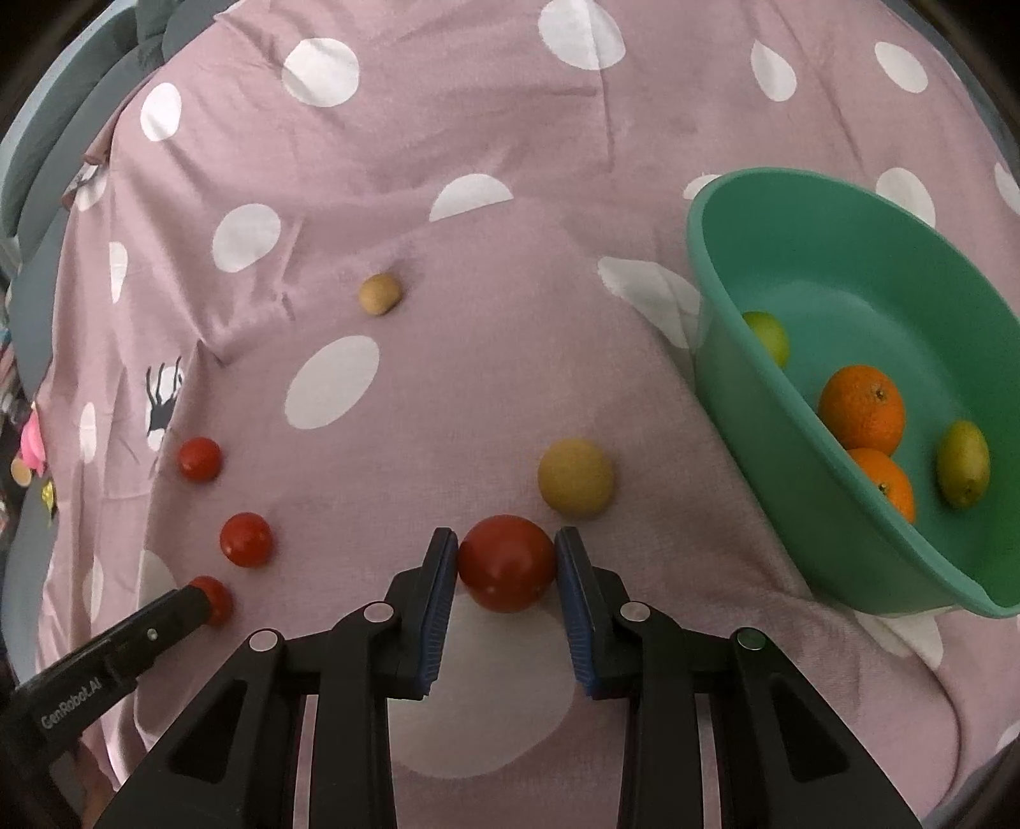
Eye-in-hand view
### Sorting the smaller tan fruit near [380, 294] and the tan round fruit near [575, 477] by pixel row counted from the top, smallest first, which ends up first in the list: the tan round fruit near [575, 477] or the smaller tan fruit near [380, 294]?
the smaller tan fruit

### If I put my fingers on the left side of the tan round fruit near [575, 477], from the camera's view, are they between the tan round fruit near [575, 477] and the smaller tan fruit near [380, 294]?
yes

### A gripper starting at the camera moves straight at a fixed speed. Which of the tan round fruit near [575, 477] or the smaller tan fruit near [380, 294] takes more time to reach?
the smaller tan fruit

### Would 'it's to the right of the tan round fruit near [575, 477]' be a correct hint for locating the smaller tan fruit near [380, 294] in this photo?
no

